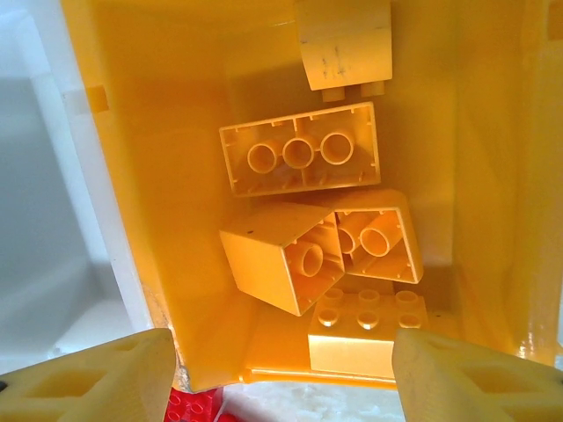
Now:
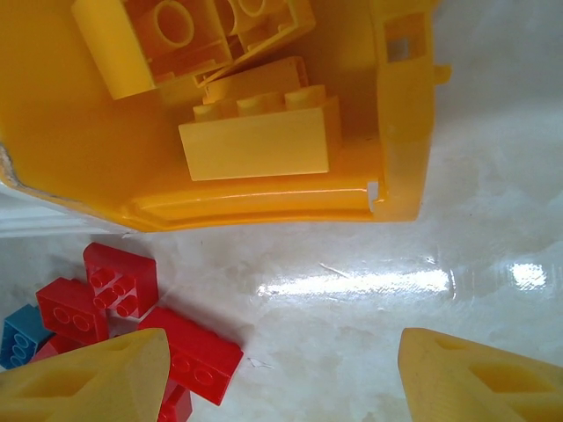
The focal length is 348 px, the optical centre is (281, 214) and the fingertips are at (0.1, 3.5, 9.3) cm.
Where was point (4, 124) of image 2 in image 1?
[186, 351]
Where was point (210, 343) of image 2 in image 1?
out of view
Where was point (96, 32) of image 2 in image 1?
[244, 258]
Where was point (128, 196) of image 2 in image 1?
[242, 361]
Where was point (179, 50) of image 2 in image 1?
[312, 277]
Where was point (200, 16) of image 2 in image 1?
[326, 244]
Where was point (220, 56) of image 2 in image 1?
[337, 271]
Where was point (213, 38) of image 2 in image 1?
[333, 258]
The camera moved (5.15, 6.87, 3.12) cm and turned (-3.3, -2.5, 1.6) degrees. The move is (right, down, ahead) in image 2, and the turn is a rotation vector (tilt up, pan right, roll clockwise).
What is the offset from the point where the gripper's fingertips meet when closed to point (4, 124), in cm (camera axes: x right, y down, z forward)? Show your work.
Match in image 1: (186, 351)
Lens distortion: small
Corrected for the turn = (186, 351) rotated by (3.3, 2.5, -1.6) degrees = (207, 329)
Parallax in y = 329 - 124 = 205 px
Pixels from centre = 329 - 214 = 115 px
Depth = (focal length · move down - pixels from centre · move ahead) / parallax = (348 · 6.87 - 115 · 3.12) / 205 = (2390.76 - 358.8) / 205 = 2031.96 / 205 = 9.9 cm
Right of the camera = (x - centre x) · depth / focal length = (4 - 281) · 9.9 / 348 = -7.9 cm
Down from the camera = (y - centre y) · depth / focal length = (124 - 214) · 9.9 / 348 = -2.6 cm
From the fingertips = (right, down, depth) - fingertips = (-7.9, -2.6, 9.9) - (0.1, 3.5, 9.3) = (-8.0, -6.1, 0.6) cm
Would closing now pinch that exact spot? no
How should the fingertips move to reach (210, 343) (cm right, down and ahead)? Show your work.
Match in image 1: out of view, so can't triangulate
Depth by eye ≈ 21.0 cm
Right of the camera = (x - centre x) · depth / focal length = (210 - 281) · 21.0 / 348 = -4.3 cm
Down from the camera = (y - centre y) · depth / focal length = (343 - 214) · 21.0 / 348 = 7.8 cm
From the fingertips = (right, down, depth) - fingertips = (-4.3, 7.8, 21.0) - (0.1, 3.5, 9.3) = (-4.4, 4.3, 11.7) cm
Would closing now pinch that exact spot? no
